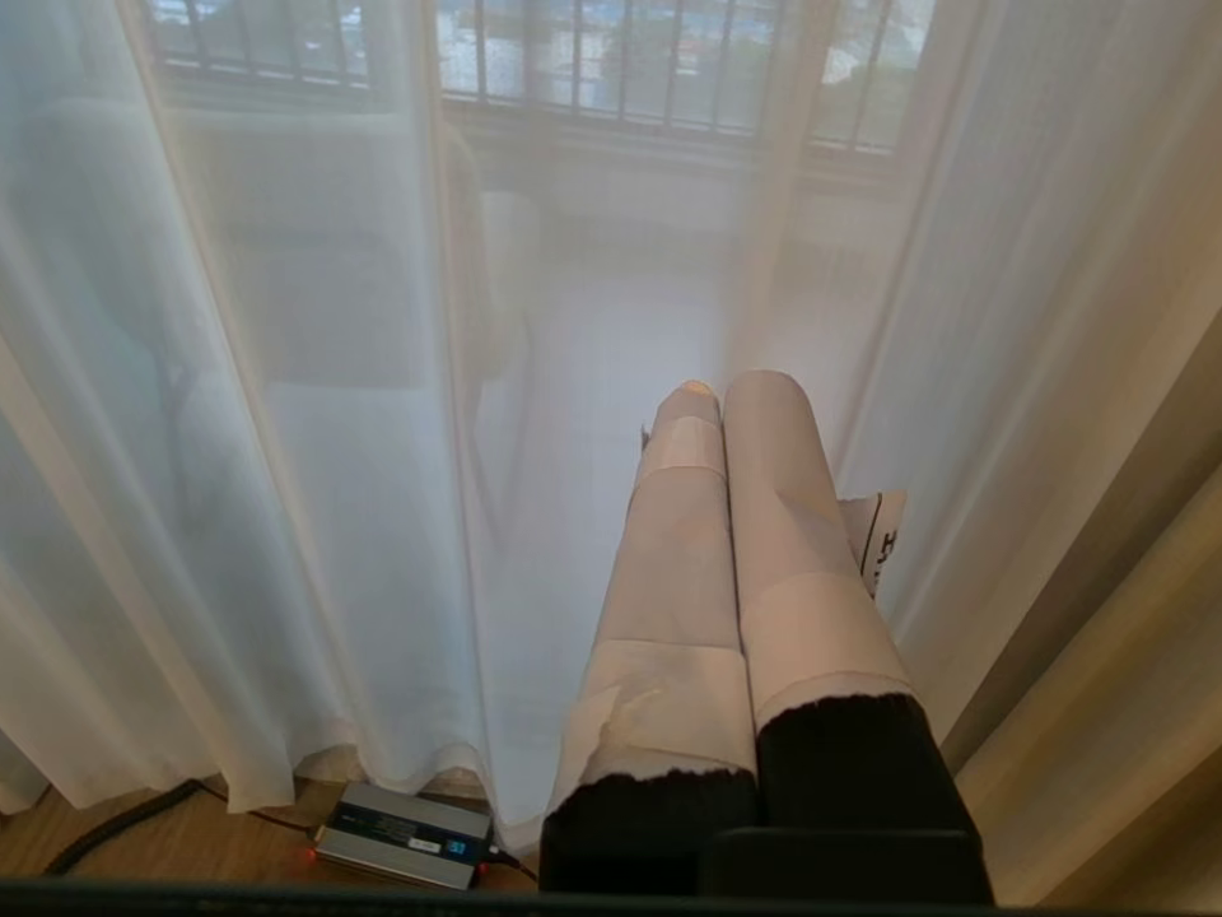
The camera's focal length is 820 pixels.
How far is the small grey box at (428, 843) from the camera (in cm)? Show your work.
True size ≈ 22.6 cm
Opposite edges: (327, 818), (486, 857)
Size in pixels = √((486 - 327)² + (857 - 818)²) = 164 px
Depth = focal length × true size / size in pixels = 820 × 22.6 / 164 = 113.0 cm
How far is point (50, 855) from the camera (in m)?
1.038
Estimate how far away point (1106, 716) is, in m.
0.605
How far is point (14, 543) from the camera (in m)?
0.742
